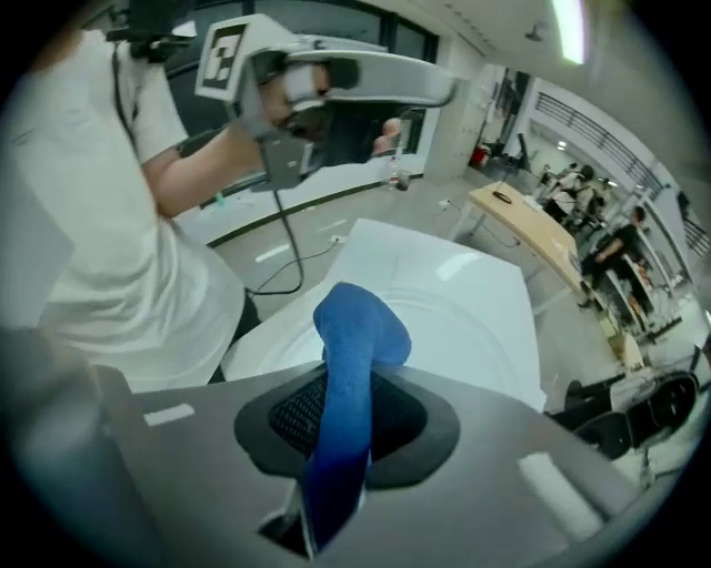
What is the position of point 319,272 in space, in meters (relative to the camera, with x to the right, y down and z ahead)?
(-0.312, -0.054, 1.491)

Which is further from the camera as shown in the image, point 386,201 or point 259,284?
point 386,201

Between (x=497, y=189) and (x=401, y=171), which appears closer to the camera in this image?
(x=497, y=189)

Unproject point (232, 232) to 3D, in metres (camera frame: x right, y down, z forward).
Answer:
(-1.411, -0.536, 1.662)

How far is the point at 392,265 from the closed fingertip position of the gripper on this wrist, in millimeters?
143

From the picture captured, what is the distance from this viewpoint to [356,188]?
7.307ft

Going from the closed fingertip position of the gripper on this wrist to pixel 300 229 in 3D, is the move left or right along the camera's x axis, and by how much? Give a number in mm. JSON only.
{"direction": "left", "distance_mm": 595}

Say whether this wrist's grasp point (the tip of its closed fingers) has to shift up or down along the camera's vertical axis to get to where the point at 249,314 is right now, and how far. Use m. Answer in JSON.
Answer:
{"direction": "down", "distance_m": 0.062}

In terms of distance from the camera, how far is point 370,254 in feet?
0.739

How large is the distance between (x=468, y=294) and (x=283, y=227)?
196.3cm

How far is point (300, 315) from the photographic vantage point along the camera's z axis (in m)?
0.447

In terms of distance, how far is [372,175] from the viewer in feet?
7.390

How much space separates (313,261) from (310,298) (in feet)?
3.714

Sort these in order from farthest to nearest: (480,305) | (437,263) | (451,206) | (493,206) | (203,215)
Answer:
(451,206)
(203,215)
(493,206)
(437,263)
(480,305)

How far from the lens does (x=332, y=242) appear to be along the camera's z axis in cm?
169.0

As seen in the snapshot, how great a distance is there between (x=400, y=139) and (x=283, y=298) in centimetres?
300.0

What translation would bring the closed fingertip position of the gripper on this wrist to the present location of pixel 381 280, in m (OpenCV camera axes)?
(0.041, -0.051, 0.096)

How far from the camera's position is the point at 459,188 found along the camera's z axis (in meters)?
2.483

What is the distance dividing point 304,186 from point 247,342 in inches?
79.62

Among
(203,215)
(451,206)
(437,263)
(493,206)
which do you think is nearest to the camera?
(437,263)

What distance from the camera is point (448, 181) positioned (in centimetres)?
251.3

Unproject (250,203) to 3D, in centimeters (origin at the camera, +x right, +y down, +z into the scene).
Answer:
(-117.2, -85.0, 162.6)

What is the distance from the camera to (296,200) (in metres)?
1.917

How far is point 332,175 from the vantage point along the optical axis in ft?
6.548

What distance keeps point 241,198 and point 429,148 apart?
2934 mm

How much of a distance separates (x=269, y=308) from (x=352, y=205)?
62.34 inches

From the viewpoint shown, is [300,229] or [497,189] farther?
[300,229]
